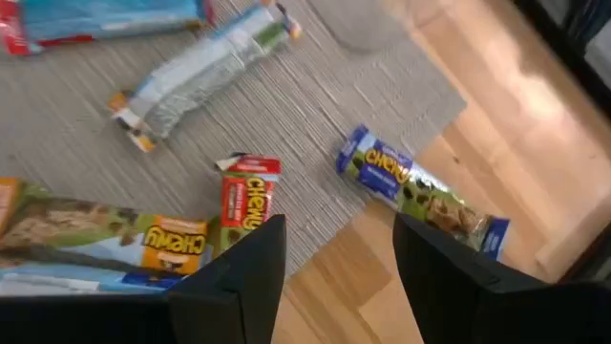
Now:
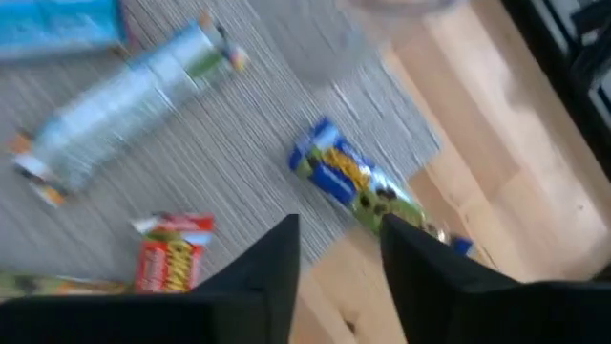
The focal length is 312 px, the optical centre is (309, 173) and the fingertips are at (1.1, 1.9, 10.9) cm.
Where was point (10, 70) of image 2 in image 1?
[108, 45]
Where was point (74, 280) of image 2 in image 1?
[164, 214]
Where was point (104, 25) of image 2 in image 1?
[187, 4]
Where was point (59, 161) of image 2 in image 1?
[152, 113]
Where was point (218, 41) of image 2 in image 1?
[279, 17]
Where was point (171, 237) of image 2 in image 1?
[249, 175]
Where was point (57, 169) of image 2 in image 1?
[149, 121]
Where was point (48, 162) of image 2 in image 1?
[143, 115]
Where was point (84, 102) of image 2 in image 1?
[175, 64]
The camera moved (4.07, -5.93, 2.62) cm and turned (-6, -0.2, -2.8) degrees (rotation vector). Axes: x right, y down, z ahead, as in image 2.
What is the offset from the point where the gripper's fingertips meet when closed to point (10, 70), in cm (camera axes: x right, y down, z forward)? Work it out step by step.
In image 1: (108, 45)
Lens distortion: small
Without the rotation = (108, 45) rotated by (6, 0.2, 2.8) degrees = (107, -5)
Disparity in x = 107 − 10 = 97 px
Pixels from centre = 107 − 309 = -202 px
Depth = (focal length × move right − pixels from centre × move ahead) / disparity = (312 × 4.07 − (-202) × 2.62) / 97 = (1269.84 − (-529.24)) / 97 = 1799.08 / 97 = 18.5 cm
Right of the camera ≈ -17.9 cm
Down from the camera ≈ -6.2 cm
Offset = (right, down, depth) − fingertips = (-17.9, -6.2, 18.5) − (1.1, 1.9, 10.9) = (-19.0, -8.1, 7.6) cm
Would the fingertips close on that exact spot? no
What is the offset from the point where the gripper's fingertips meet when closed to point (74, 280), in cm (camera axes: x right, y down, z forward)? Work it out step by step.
In image 1: (164, 214)
Lens distortion: small
Without the rotation = (164, 214) rotated by (6, 0.2, 2.8) degrees = (165, 174)
Disparity in y = 174 − 280 = -106 px
Pixels from centre = 174 − 173 = 1 px
Depth = (focal length × move down − pixels from centre × move ahead) / disparity = (312 × (-5.93) − 1 × 2.62) / (-106) = (-1850.16 − 2.62) / (-106) = -1852.78 / (-106) = 17.5 cm
Right of the camera ≈ -13.3 cm
Down from the camera ≈ 6.1 cm
Offset = (right, down, depth) − fingertips = (-13.3, 6.1, 17.5) − (1.1, 1.9, 10.9) = (-14.4, 4.2, 6.6) cm
Would the fingertips close on that exact spot? no
